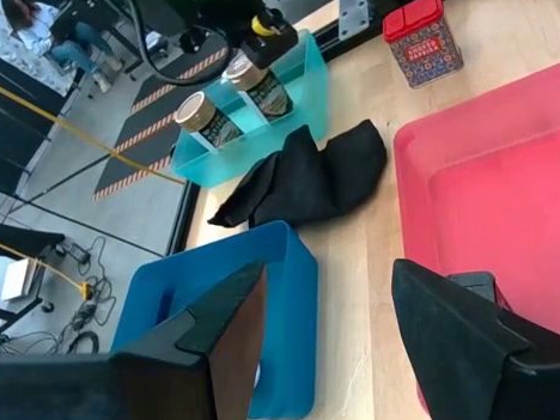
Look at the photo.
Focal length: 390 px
The black cloth located at <308, 175> and the spot at <413, 126> are 12.7 cm apart.
The depth offset of the spot at <413, 126> relative to the spot at <180, 314> is 28.2 cm.
Depth comparison of the black cloth located at <308, 175> and the spot at <473, 346>: the farther is the black cloth located at <308, 175>.
The spot at <36, 399> sits 3.5 cm from the camera.
